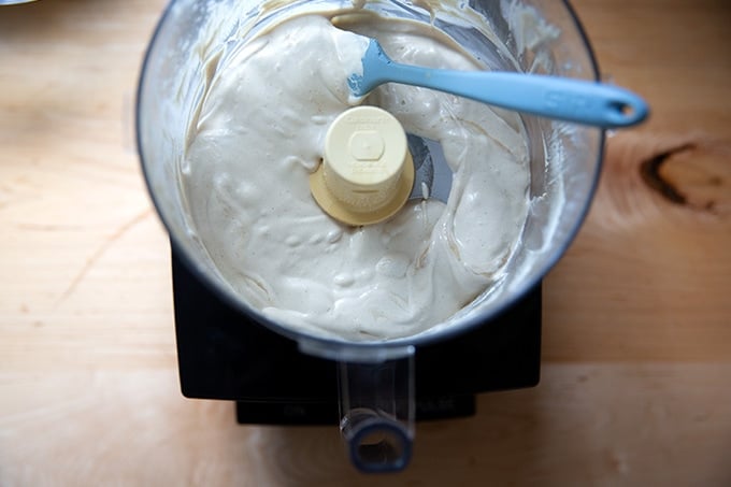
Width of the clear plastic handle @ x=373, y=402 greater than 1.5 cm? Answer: Yes
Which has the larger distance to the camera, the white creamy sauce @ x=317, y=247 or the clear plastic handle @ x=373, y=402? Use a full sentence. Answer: Comparing the clear plastic handle @ x=373, y=402 and the white creamy sauce @ x=317, y=247, the more distant object is the white creamy sauce.
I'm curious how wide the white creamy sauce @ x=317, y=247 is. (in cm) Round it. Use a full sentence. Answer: The white creamy sauce @ x=317, y=247 is roughly 17 cm across.
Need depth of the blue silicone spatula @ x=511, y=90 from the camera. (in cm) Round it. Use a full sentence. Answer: The blue silicone spatula @ x=511, y=90 lies at roughly 48 cm from the camera.
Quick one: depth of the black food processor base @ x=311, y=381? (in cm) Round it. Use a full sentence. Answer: The camera is separated from the black food processor base @ x=311, y=381 by 57 cm.
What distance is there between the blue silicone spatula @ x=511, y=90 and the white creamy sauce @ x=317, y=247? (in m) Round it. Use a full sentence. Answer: The blue silicone spatula @ x=511, y=90 and the white creamy sauce @ x=317, y=247 sit about 0.15 m from each other.
